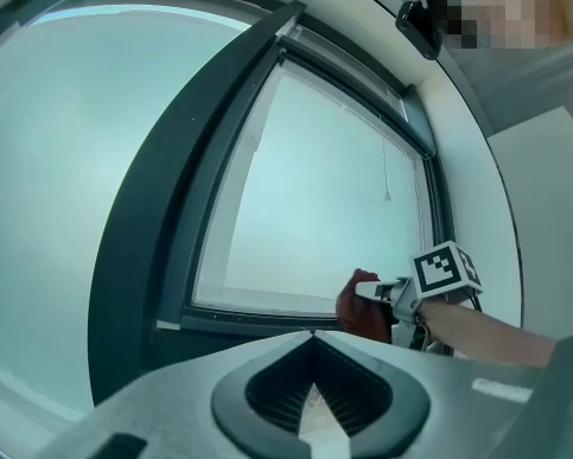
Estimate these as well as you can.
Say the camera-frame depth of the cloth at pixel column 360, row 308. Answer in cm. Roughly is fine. 27 cm.
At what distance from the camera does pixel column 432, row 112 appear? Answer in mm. 773 mm.
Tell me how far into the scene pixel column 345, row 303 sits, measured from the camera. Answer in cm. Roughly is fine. 29 cm.
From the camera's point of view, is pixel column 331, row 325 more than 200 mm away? Yes.
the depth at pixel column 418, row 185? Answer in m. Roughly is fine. 0.71 m.
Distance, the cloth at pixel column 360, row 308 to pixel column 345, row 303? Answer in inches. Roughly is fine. 1 in.
